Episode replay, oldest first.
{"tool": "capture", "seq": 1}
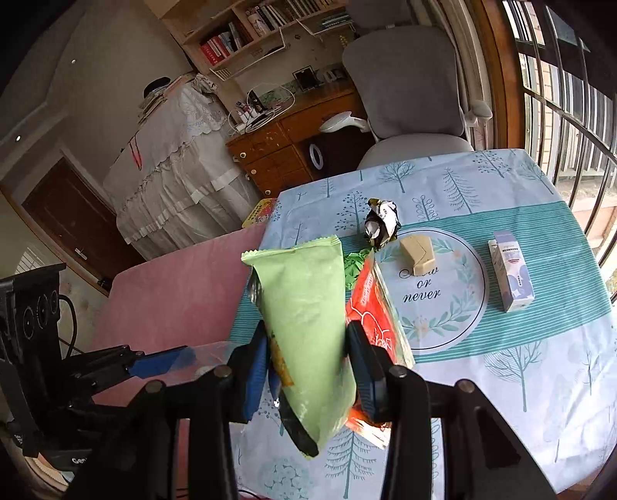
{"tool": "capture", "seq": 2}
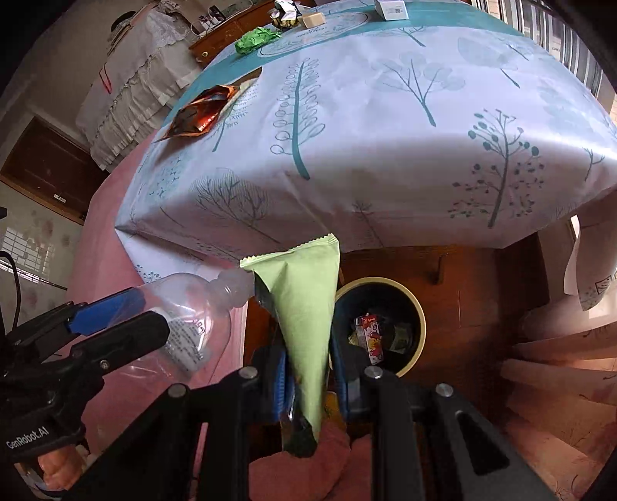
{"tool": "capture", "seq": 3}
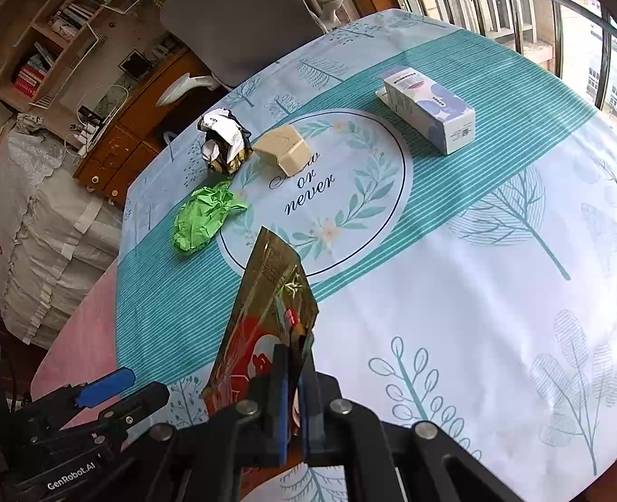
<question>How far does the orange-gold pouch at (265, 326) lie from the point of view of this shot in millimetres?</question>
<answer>139</answer>
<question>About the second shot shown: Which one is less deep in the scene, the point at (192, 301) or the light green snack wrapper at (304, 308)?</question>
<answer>light green snack wrapper at (304, 308)</answer>
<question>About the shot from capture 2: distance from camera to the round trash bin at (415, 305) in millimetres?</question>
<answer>453</answer>
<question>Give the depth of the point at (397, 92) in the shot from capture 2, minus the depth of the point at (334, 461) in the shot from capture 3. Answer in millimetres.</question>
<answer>62</answer>
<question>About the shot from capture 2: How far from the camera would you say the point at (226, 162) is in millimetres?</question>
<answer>170</answer>
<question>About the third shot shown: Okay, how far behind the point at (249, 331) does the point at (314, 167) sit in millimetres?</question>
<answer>104</answer>
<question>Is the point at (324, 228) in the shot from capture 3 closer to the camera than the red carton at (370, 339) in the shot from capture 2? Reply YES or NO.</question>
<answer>YES</answer>
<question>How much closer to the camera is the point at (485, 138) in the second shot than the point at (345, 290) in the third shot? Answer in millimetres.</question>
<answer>98</answer>
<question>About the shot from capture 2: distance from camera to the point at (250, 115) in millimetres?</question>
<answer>183</answer>
